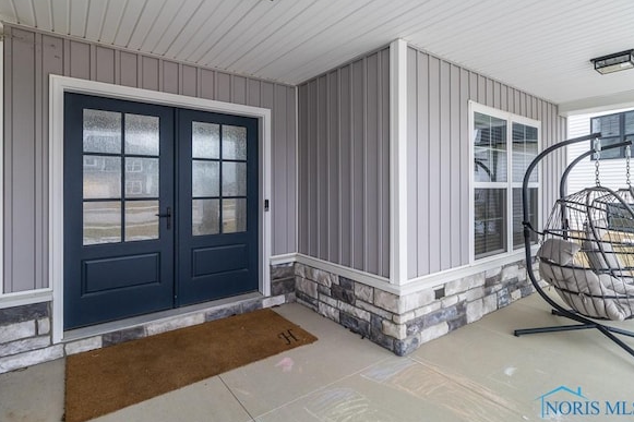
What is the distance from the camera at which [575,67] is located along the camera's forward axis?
3.55 meters

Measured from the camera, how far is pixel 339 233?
3430 millimetres

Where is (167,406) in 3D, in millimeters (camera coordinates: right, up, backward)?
(-939, -1222, -2098)

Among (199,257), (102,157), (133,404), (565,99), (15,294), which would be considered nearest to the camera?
(133,404)

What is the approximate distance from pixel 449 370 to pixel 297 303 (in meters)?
1.86

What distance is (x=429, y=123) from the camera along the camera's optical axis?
3068 mm

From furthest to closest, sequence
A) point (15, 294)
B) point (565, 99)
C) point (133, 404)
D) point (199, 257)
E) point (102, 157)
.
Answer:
point (565, 99) > point (199, 257) > point (102, 157) > point (15, 294) > point (133, 404)

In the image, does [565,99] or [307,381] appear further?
[565,99]

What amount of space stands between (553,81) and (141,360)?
5.13m

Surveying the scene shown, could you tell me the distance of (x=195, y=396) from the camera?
2.20 m

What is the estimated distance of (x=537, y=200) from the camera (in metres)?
4.66

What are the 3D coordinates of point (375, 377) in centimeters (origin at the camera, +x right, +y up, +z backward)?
(42, -120, -244)

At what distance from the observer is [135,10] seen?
7.52 ft

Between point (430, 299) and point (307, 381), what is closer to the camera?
point (307, 381)

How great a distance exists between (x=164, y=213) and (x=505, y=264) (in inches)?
150

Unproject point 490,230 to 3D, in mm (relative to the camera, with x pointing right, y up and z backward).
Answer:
(1961, -220, -3869)

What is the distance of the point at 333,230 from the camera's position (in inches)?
138

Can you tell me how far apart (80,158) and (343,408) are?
2.86m

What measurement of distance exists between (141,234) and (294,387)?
2.01 meters

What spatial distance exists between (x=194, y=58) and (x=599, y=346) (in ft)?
14.5

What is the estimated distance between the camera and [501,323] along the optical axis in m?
3.47

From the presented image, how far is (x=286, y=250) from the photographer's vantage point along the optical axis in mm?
4003
